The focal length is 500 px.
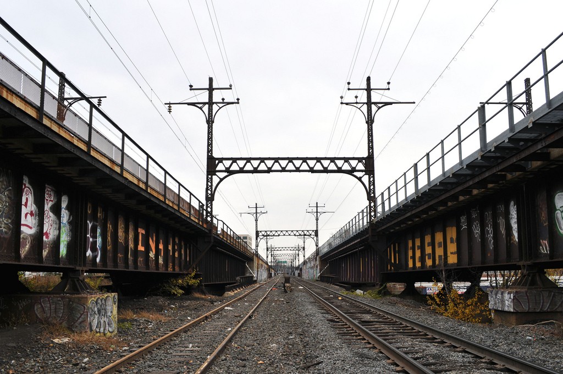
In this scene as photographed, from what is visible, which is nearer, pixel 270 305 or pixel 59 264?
pixel 59 264

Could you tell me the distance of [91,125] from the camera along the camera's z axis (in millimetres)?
11391

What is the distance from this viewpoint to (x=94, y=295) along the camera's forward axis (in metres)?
11.7

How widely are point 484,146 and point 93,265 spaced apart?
10807mm

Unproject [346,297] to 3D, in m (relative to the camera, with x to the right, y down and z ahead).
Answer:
(3.78, 6.43, 28.84)

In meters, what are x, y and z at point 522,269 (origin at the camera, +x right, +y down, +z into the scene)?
(6.31, 2.17, 13.02)

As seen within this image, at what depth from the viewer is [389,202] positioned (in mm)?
25453

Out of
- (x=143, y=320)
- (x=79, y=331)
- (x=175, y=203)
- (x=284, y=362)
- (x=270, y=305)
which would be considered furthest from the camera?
(x=270, y=305)

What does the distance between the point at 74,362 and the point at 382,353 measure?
5.64m

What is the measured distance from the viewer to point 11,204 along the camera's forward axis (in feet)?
31.5

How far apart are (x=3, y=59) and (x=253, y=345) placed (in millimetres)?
7599

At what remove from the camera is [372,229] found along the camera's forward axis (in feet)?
93.1

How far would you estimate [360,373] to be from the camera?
7.86 metres

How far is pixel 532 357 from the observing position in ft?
28.2

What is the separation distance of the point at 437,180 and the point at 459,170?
7.03ft

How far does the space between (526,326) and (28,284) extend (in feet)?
56.2

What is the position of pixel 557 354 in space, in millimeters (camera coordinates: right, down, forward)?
(4859, 2945, 8742)

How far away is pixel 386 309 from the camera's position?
65.4 ft

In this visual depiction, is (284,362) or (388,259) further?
(388,259)

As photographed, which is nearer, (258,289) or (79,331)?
(79,331)

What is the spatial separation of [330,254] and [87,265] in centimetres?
4658

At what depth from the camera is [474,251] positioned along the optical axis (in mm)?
16656

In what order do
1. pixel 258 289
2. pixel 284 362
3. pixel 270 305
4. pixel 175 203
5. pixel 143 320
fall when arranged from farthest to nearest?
1. pixel 258 289
2. pixel 270 305
3. pixel 175 203
4. pixel 143 320
5. pixel 284 362
